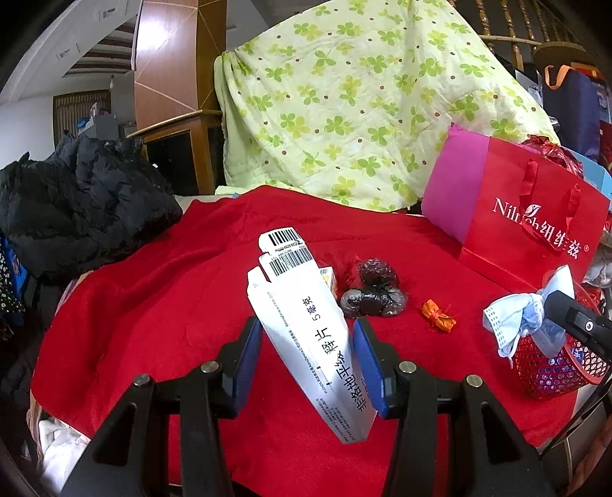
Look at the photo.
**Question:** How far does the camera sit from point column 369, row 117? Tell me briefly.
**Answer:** Depth: 0.897 metres.

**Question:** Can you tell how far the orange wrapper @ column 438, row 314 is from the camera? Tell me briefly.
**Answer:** Approximately 0.355 metres.

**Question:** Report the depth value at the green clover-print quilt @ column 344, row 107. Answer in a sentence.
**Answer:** The depth is 0.885 metres.

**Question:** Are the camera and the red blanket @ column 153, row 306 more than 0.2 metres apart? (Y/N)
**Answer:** Y

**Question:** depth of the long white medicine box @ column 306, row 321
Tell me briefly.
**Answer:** Depth: 0.113 metres.

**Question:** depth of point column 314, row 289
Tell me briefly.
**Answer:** About 0.122 metres.

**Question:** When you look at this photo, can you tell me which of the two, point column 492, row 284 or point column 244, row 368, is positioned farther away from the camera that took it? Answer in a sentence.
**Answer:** Point column 492, row 284 lies farther out.

